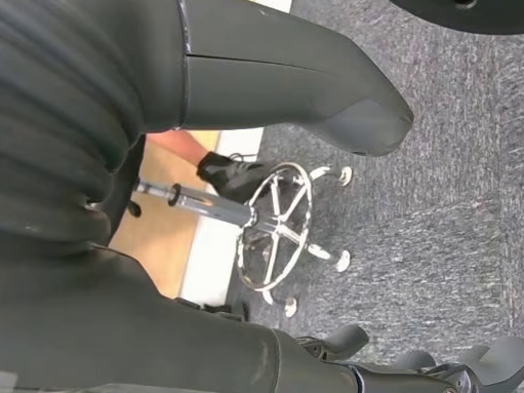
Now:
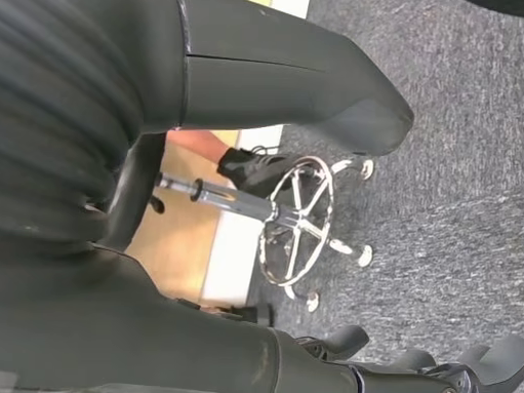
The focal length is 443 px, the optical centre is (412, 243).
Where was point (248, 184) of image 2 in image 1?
[229, 187]
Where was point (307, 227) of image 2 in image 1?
[285, 232]
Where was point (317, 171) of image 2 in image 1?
[296, 178]
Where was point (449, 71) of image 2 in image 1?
[426, 81]
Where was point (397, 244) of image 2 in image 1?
[374, 249]
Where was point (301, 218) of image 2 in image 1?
[280, 223]
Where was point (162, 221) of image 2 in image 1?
[140, 225]
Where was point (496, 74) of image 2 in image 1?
[470, 84]
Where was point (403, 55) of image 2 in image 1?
[381, 65]
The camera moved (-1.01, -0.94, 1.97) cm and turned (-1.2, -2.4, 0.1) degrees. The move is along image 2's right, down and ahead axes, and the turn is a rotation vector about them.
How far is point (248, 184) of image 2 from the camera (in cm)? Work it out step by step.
Same point in image 1: (229, 187)
Lens distortion: small
With the camera's turn undone = (229, 187) rotated by (1.2, 2.4, -0.1) degrees = (250, 179)
Parallax in y = 179 - 184 = -5 px, too small to triangulate
Depth by eye ≈ 115.3 cm
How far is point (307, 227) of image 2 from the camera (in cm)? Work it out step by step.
Same point in image 1: (285, 232)
Lens distortion: small
With the camera's turn undone = (285, 232) rotated by (1.2, 2.4, -0.1) degrees = (305, 223)
Parallax in y = 223 - 227 = -4 px, too small to triangulate
Depth by eye ≈ 110.3 cm
